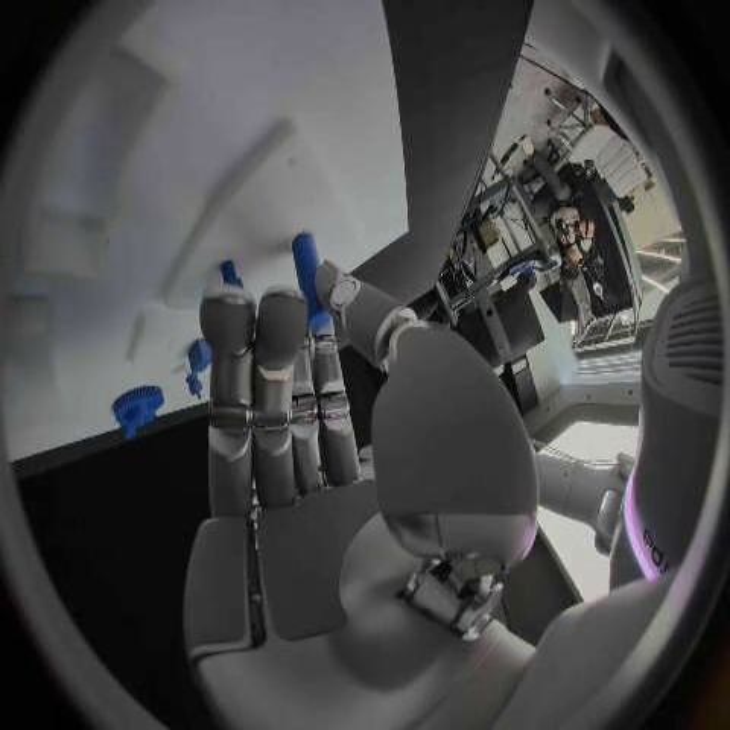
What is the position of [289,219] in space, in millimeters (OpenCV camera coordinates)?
(-41, -70, 108)

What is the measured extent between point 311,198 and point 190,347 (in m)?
0.144

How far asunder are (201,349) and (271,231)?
10.2cm

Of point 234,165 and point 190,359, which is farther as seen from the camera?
point 190,359

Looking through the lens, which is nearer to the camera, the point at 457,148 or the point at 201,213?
the point at 201,213

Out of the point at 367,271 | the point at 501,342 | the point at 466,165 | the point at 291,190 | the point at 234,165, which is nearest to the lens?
the point at 234,165

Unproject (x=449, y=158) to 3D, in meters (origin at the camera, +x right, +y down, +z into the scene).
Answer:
(0.074, -0.135, 0.125)

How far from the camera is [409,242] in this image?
23.9 centimetres

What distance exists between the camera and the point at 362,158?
0.096m

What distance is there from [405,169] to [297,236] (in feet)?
0.292

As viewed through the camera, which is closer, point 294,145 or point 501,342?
point 294,145

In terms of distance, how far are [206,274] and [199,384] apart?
123 mm

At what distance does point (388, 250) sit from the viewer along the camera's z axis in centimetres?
23.0

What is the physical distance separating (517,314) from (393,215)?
1162 mm

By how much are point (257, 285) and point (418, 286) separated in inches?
16.43

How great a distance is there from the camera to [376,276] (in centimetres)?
28.3

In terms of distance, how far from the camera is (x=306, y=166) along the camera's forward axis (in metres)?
0.083

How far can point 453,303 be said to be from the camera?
1025 mm

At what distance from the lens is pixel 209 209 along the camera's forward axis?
0.070 m

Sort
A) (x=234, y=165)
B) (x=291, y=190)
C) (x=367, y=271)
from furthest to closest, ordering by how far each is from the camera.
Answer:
(x=367, y=271) → (x=291, y=190) → (x=234, y=165)

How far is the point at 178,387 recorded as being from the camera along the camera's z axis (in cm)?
19.6

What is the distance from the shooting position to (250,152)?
0.201 feet

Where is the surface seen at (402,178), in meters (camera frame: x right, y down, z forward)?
(0.032, -0.109, 0.124)
